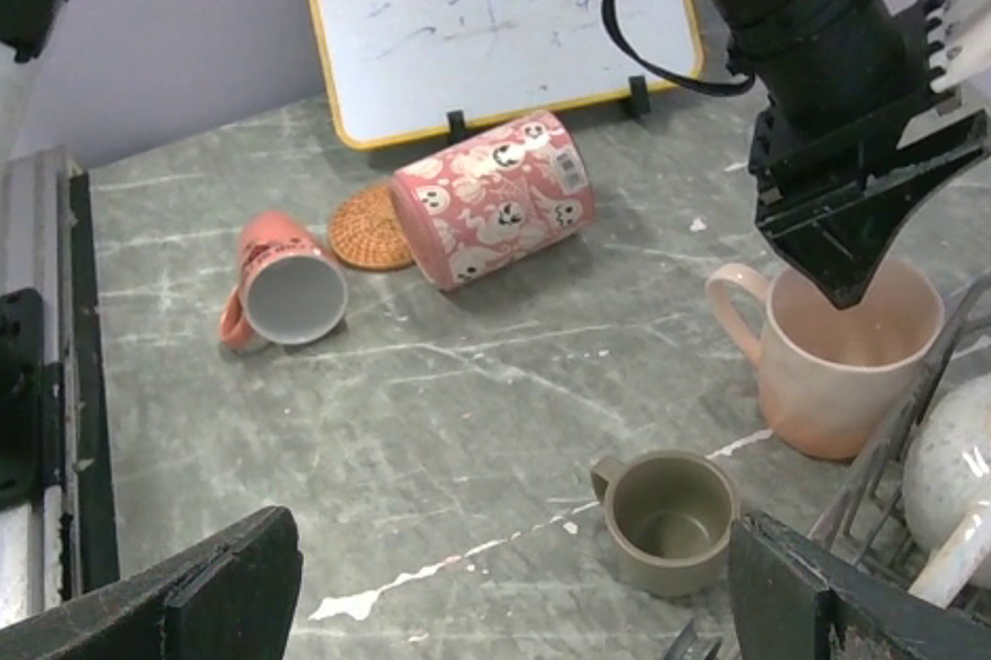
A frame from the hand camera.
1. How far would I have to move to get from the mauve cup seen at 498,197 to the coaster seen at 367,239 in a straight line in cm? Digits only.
13.9
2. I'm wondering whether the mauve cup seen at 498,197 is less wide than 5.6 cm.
No.
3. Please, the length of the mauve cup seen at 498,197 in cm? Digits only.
12.4
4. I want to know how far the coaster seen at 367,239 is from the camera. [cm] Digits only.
62.4
